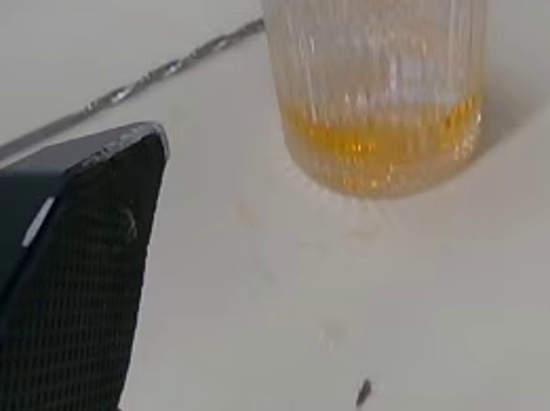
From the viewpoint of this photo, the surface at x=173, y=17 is 13.2 in away.
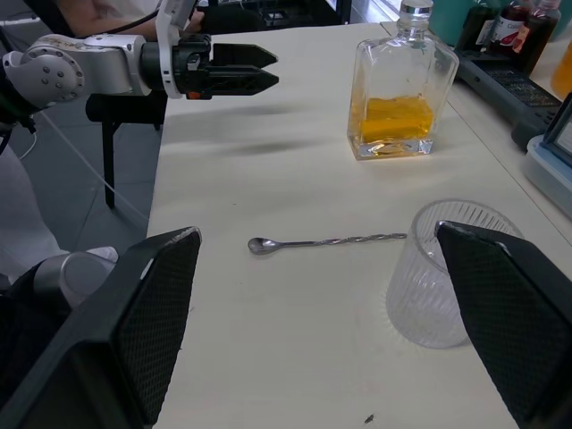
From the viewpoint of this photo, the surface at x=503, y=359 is 2.9 in away.
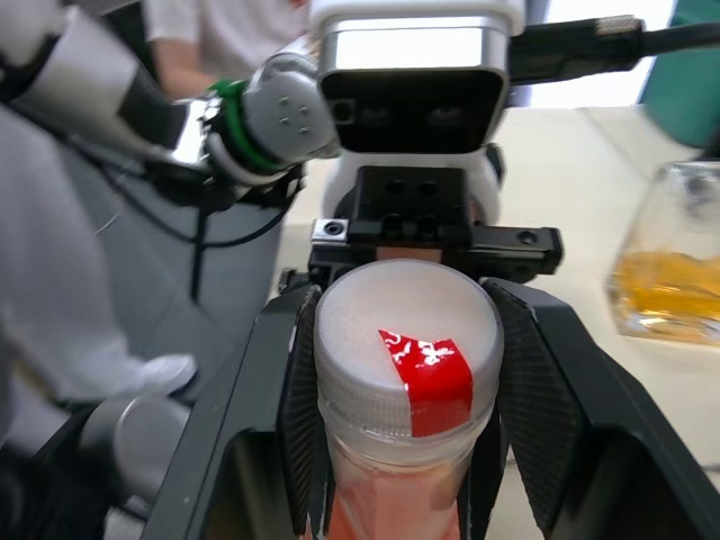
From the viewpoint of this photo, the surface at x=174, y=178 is 11.1 in away.
